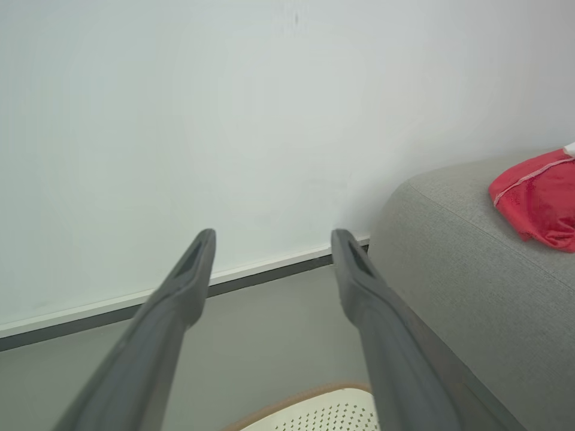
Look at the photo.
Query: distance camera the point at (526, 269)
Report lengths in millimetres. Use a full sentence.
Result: Seen from the camera, the point at (526, 269) lies at a depth of 429mm.
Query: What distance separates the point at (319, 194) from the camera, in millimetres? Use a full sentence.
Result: The point at (319, 194) has a depth from the camera of 723mm.
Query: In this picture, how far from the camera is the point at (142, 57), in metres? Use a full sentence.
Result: The z-distance from the camera to the point at (142, 57) is 0.437m.
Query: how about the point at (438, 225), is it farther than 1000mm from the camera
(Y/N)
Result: N
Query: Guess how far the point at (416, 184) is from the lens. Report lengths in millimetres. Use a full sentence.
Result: In this image, the depth of the point at (416, 184) is roughly 609mm.
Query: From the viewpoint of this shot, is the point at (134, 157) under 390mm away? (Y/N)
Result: N
